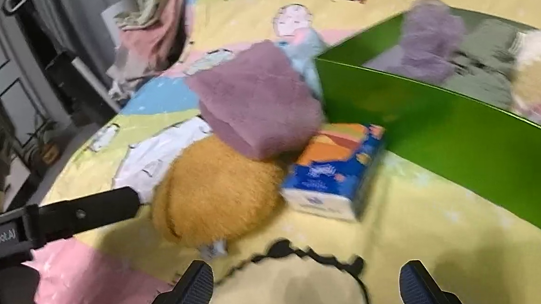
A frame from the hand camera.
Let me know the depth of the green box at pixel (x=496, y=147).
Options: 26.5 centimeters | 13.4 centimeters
13.4 centimeters
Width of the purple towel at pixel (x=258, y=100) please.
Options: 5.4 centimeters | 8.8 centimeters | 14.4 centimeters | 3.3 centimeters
8.8 centimeters
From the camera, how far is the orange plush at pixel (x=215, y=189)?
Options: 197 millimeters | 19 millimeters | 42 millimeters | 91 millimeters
197 millimeters
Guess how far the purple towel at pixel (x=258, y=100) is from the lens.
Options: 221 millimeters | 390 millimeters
221 millimeters
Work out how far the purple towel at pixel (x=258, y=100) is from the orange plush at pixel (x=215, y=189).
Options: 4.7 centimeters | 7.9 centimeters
7.9 centimeters
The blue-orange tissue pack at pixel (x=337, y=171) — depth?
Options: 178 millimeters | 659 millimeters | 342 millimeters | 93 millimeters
178 millimeters
